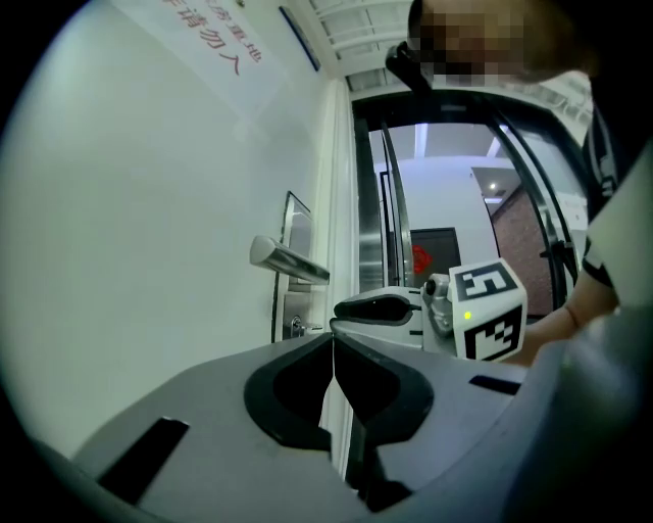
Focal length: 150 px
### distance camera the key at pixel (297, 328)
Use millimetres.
210 millimetres.

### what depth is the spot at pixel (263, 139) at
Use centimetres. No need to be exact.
17 centimetres.

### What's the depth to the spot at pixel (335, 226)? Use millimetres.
310 millimetres.

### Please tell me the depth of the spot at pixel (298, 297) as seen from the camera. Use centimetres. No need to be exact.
22 centimetres.

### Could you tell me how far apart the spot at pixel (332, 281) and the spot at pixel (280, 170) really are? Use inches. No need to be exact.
8 inches.

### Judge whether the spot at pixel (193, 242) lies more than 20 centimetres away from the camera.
No.

